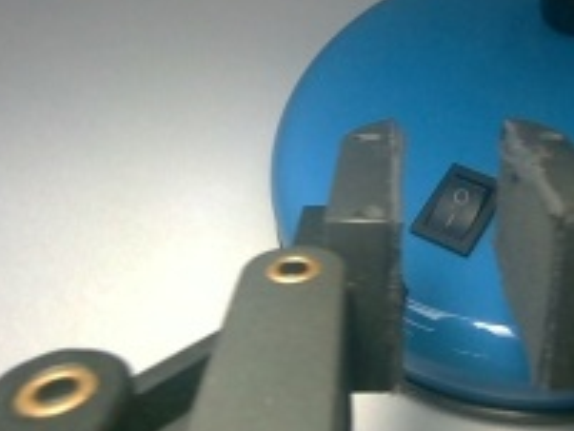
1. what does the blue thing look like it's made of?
It looks like smooth, glossy plastic or painted metal.
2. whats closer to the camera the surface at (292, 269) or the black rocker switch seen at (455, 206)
The surface at (292, 269)
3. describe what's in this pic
A dark gripper is positioned over a glossy blue rounded object with a black rocker switch on it, all against a plain whitish surface.
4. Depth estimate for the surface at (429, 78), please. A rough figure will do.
16 cm
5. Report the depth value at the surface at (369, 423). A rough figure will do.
15 cm
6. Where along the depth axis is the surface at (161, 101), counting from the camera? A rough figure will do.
23 cm
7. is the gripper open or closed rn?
It's open, with a clear gap between the two jaws.
